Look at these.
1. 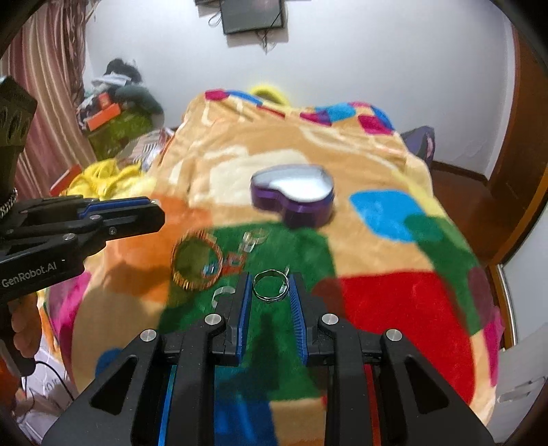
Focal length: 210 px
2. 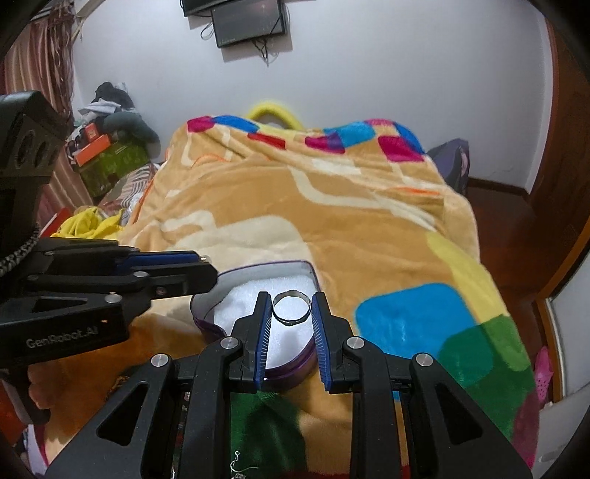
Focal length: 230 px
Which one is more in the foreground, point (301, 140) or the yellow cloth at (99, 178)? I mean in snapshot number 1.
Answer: Point (301, 140)
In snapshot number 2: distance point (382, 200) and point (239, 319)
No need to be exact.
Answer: 0.27 meters
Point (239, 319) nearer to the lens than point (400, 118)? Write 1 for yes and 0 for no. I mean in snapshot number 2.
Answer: 1
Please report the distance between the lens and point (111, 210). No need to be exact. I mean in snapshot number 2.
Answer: 0.80 meters
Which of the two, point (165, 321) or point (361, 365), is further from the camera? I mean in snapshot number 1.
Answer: Point (165, 321)
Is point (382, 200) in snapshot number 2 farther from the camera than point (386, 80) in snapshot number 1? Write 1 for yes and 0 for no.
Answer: 0
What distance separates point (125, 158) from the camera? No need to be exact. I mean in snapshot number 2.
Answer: 1.26 meters
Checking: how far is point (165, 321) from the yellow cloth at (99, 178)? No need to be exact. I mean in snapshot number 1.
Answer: 0.66 meters
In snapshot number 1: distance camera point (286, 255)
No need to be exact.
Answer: 0.20 meters
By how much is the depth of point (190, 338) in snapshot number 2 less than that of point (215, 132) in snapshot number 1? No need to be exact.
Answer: 0.37 meters
